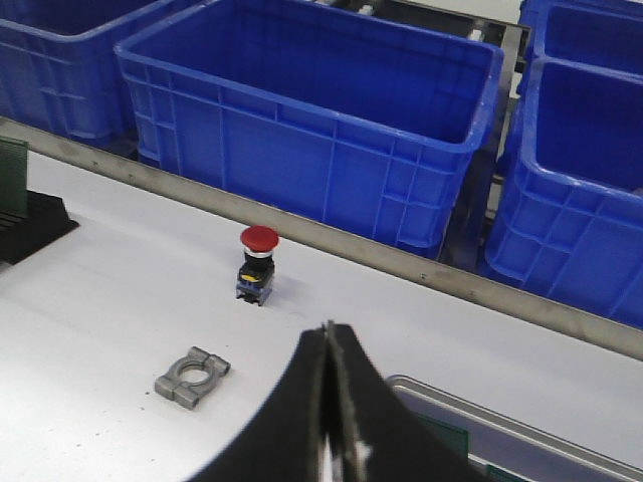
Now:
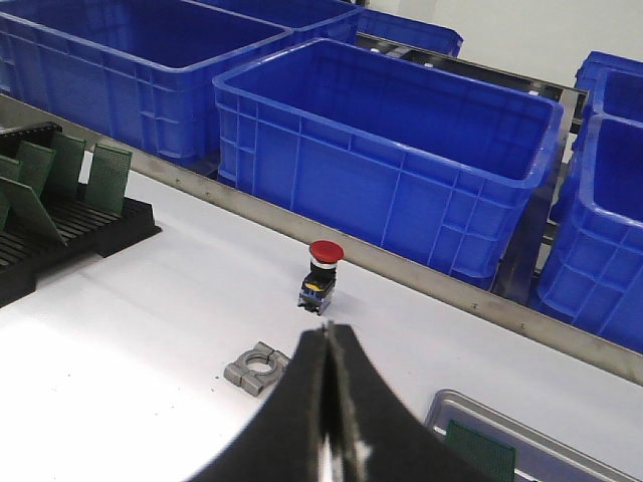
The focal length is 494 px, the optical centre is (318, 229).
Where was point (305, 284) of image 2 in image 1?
[241, 275]
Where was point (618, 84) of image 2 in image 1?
[560, 21]
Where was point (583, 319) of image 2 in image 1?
[532, 282]
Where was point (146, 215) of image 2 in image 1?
[57, 211]
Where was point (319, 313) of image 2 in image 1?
[260, 304]
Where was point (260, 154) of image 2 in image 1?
[182, 128]
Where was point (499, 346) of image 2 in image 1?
[449, 317]
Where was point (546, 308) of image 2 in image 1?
[494, 274]
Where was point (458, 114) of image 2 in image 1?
[397, 67]
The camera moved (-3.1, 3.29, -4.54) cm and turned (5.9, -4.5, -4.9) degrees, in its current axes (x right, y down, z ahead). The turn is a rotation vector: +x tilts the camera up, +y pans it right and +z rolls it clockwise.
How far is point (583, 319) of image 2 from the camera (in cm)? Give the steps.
In image 1: (532, 282)
Lens distortion: small
Corrected for the turn = (532, 282) rotated by (-5.9, 4.5, 4.9) degrees = (576, 358)
Disparity in y = 358 - 319 = 39 px
Pixels from centre = 358 - 229 = 129 px
Depth = (focal length · move down - pixels from centre · move ahead) / disparity = (494 · 3.29 - 129 · (-4.54)) / 39 = (1625.26 - (-585.66)) / 39 = 2210.92 / 39 = 56.7 cm
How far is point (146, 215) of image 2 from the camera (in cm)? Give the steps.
In image 1: (57, 211)
Lens distortion: small
Corrected for the turn = (57, 211) rotated by (-5.9, 4.5, 4.9) degrees = (105, 242)
Disparity in x = 105 - 146 = -41 px
Pixels from centre = 105 - 318 = -213 px
Depth = (focal length · move right - pixels from centre · move ahead) / disparity = (494 · (-3.1) - (-213) · (-4.54)) / (-41) = (-1531.4 - 967.02) / (-41) = -2498.42 / (-41) = 60.9 cm
